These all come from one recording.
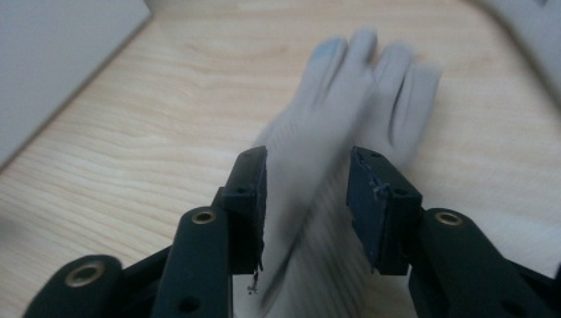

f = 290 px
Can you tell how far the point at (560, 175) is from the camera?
11.6cm.
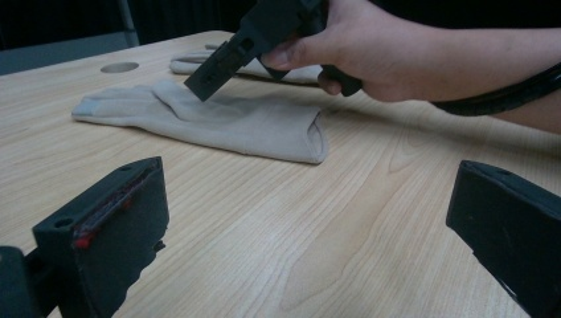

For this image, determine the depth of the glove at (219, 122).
26.1cm.
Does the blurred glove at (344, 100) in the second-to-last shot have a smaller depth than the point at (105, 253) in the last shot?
No.
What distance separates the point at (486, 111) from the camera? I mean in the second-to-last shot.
14.1cm.
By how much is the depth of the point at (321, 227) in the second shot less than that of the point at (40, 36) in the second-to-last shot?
4.5cm.
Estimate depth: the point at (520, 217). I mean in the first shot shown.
11.1cm.
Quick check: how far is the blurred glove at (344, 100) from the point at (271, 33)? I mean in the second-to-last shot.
11.5cm.
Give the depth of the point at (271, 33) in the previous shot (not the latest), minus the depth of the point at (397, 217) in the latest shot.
5.0cm.
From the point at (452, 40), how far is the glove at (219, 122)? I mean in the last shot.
19.4cm.
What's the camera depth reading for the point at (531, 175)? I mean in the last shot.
21.0cm.
